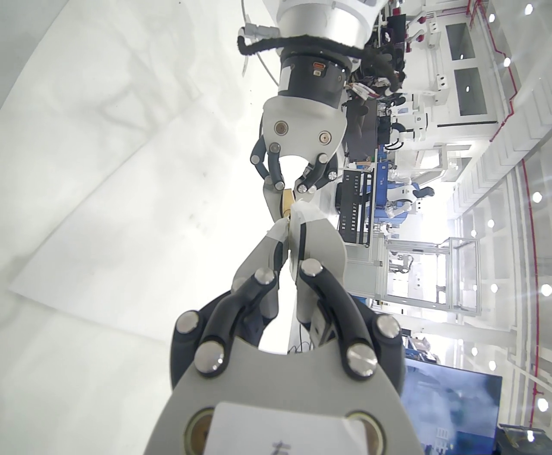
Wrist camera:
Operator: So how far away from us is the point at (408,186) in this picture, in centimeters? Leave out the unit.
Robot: 324.7
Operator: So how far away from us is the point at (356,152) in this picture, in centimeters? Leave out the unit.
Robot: 458.3
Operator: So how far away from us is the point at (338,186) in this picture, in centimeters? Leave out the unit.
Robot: 388.1
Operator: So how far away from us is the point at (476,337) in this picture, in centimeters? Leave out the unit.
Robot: 469.4
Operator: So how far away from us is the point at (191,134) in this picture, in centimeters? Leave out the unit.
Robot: 27.2
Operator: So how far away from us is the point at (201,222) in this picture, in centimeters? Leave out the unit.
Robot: 29.4
